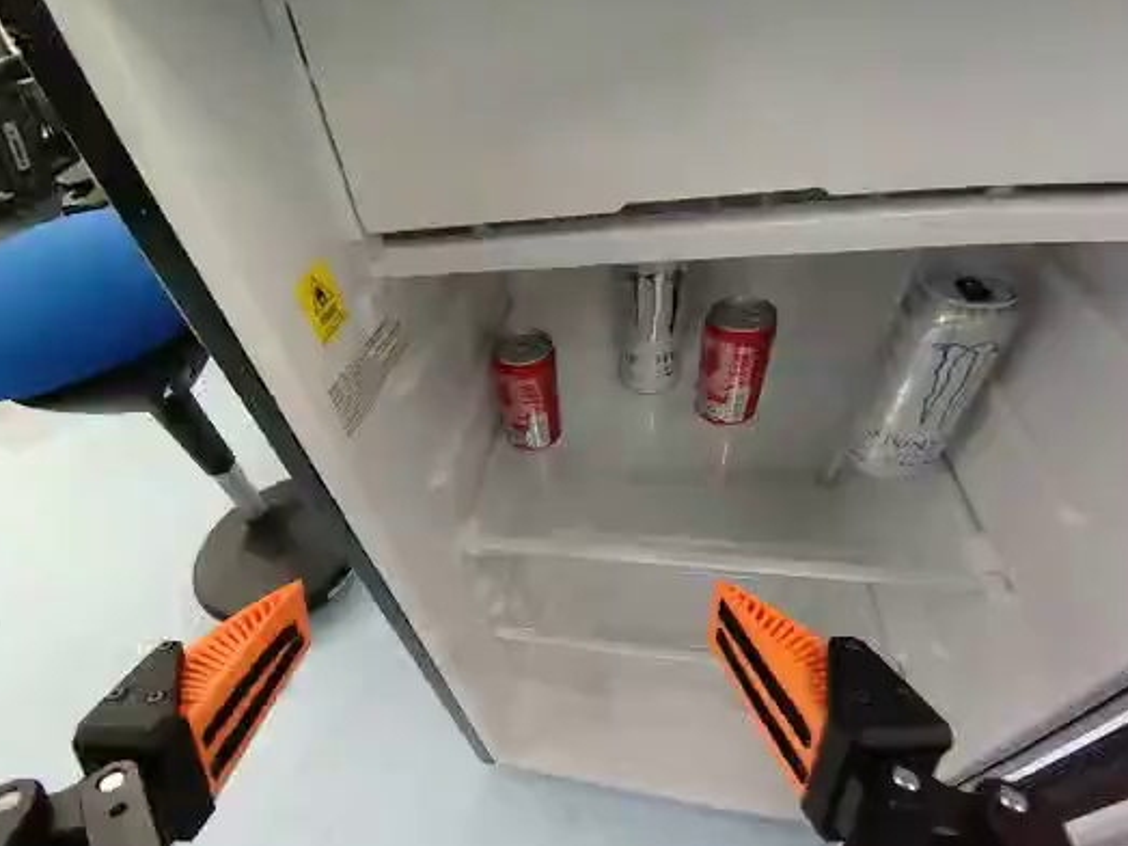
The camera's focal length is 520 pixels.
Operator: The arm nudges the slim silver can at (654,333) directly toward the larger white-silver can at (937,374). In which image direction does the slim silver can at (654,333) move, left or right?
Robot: right
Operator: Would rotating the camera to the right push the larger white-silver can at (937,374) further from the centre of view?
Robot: no
